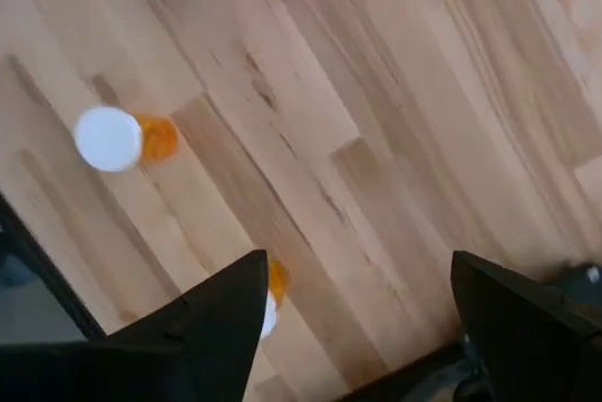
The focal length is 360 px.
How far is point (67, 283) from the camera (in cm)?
35.8
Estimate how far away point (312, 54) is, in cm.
29.3
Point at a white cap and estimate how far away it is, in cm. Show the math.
Position in the image: (107, 128)
Edge pixels: (75, 139), (142, 139)
Size in pixels = 142 - 75 = 67 px
True size ≈ 4.8 cm
Depth = focal length · true size / size in pixels = 360 · 4.8 / 67 = 25.8 cm
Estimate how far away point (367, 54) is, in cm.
29.0
